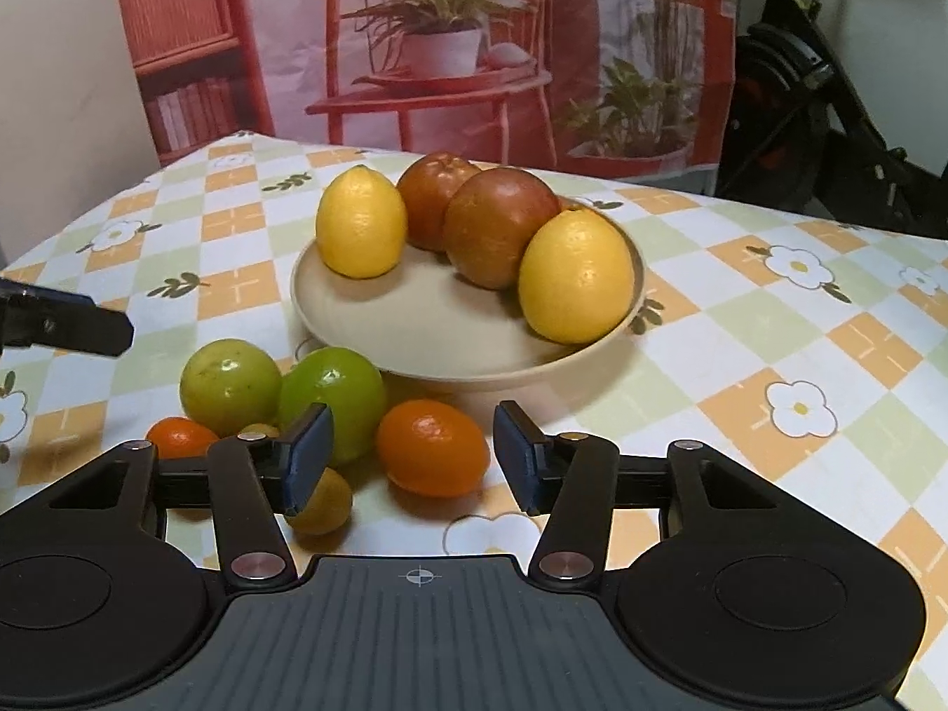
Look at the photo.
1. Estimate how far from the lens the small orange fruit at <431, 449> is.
The small orange fruit at <431, 449> lies at roughly 18.3 centimeters from the camera.
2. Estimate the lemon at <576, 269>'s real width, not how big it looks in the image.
Edge to edge, the lemon at <576, 269> spans 5.5 centimeters.
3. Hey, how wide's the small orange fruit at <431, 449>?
The width across the small orange fruit at <431, 449> works out to 4.4 centimeters.
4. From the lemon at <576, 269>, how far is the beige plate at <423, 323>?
Between the lemon at <576, 269> and the beige plate at <423, 323>, the distance is 9.2 centimeters.
